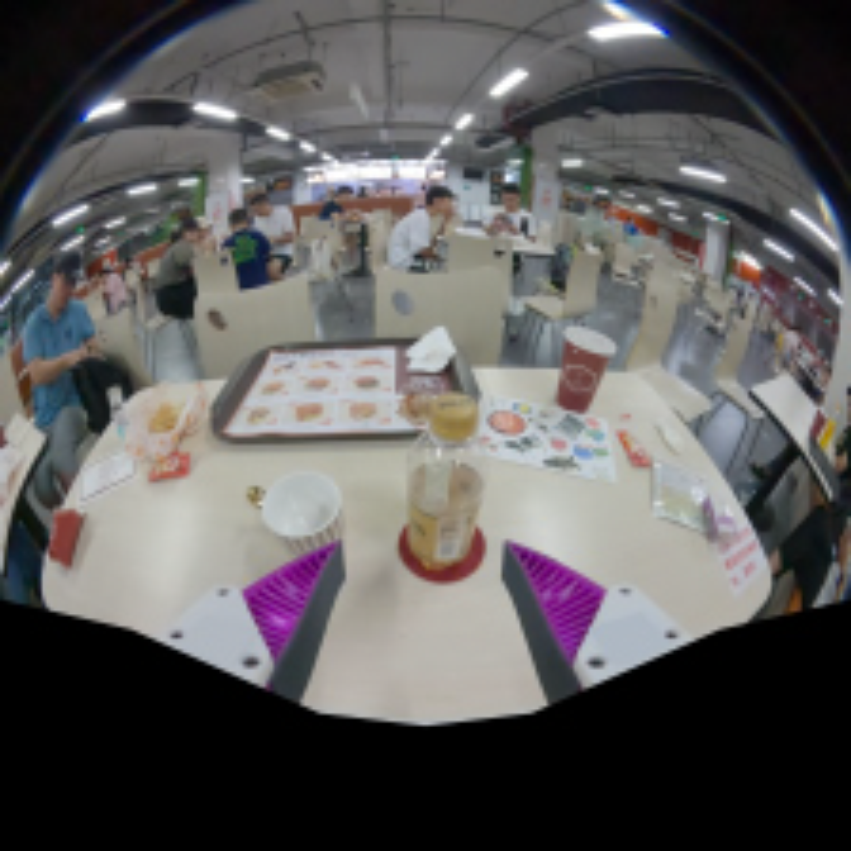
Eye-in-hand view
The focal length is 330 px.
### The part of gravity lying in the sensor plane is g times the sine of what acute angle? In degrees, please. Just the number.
50

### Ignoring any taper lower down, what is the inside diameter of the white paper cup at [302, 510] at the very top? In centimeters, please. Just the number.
7.6

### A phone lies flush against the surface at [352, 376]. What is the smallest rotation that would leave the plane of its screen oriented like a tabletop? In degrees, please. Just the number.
1

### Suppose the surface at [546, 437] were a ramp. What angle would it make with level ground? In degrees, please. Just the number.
1

